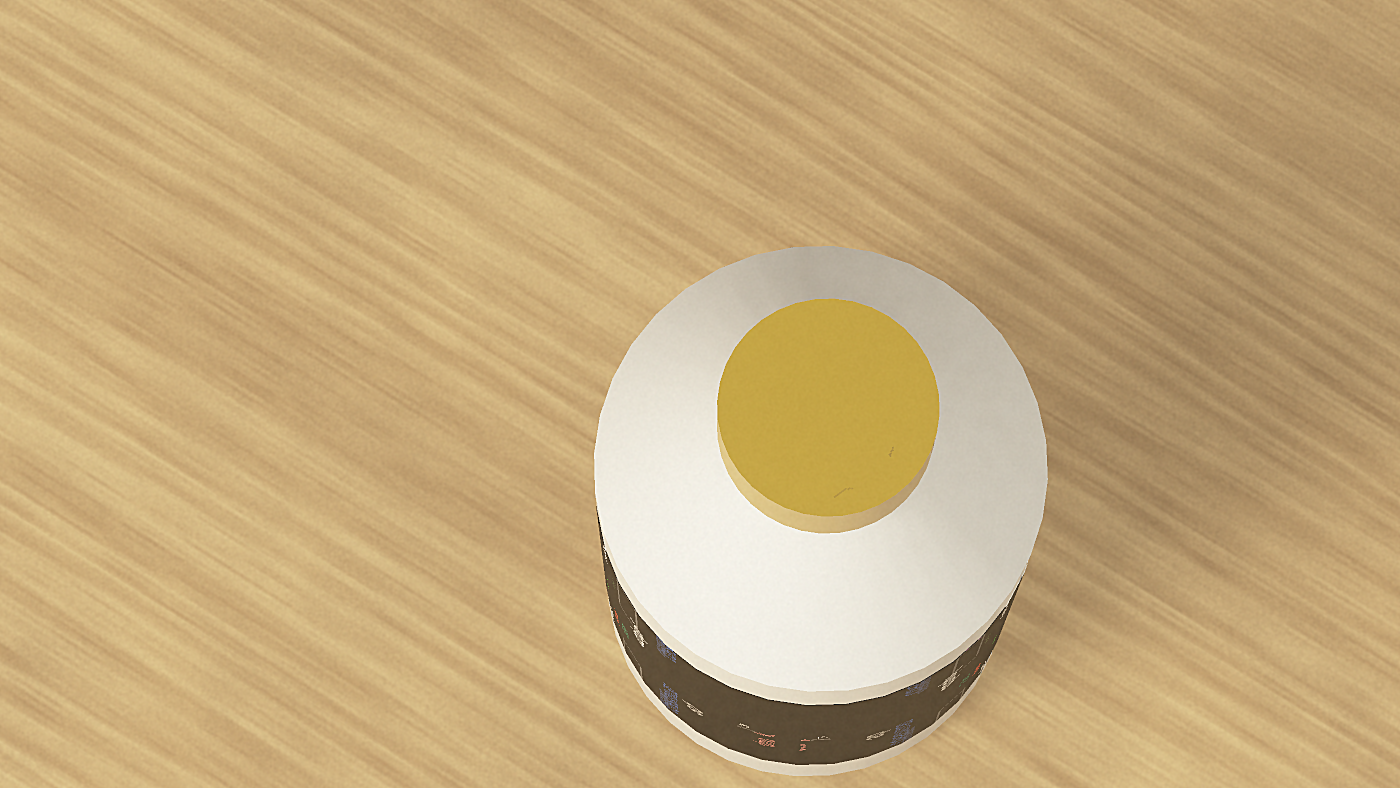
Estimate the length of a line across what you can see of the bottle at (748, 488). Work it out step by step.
Real size ~ 6.4 cm
Edges: (597, 438), (1021, 579)
Size in the image = sqrt((1021 - 597)**2 + (579 - 438)**2) = 447 px
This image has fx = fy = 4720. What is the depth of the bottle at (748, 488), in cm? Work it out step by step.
Depth = focal length * real size / size in the image = 4720 * 6.4 / 447 = 67.6 cm
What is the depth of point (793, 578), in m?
0.655
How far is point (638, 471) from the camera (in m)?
0.667
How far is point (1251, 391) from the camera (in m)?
0.777
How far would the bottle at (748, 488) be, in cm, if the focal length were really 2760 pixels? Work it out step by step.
Depth = focal length * real size / size in the image = 2760 * 6.4 / 447 = 39.5 cm
